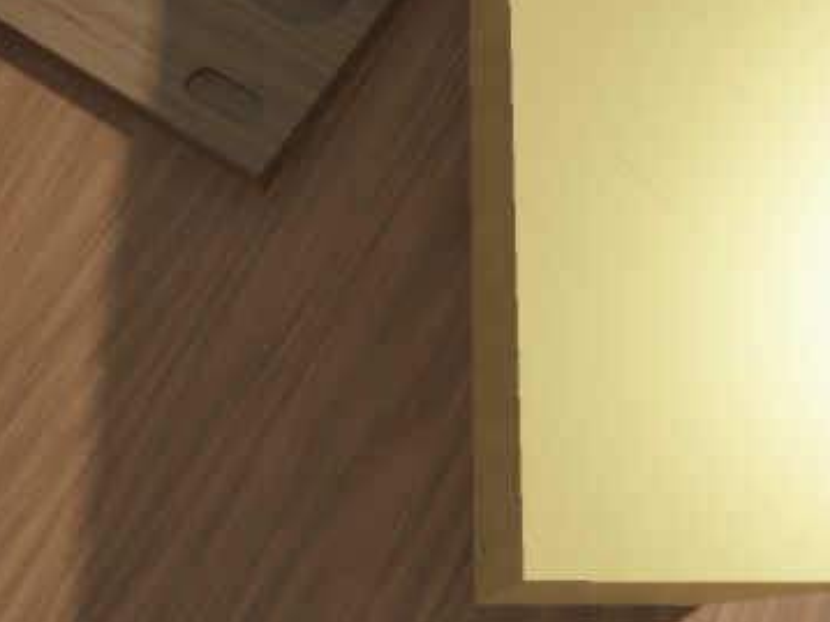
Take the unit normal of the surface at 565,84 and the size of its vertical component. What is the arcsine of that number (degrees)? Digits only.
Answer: 90
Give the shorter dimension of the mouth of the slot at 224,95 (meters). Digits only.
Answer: 0.011
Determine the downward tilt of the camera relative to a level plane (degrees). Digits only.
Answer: 73
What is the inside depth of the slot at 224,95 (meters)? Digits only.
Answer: 0.003
